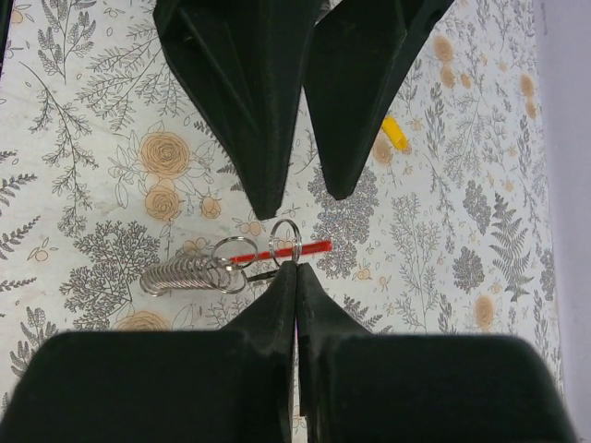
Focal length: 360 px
How far is point [101, 125] from me, looking through this camera?

27.5cm.

Need depth of point [417, 229] from the camera.

42.5cm.

Q: distance between point [57, 318] and point [173, 317]?

7.7cm.

Note to self: check how much farther point [494, 113] is from the camera than point [173, 317].

24.7cm.

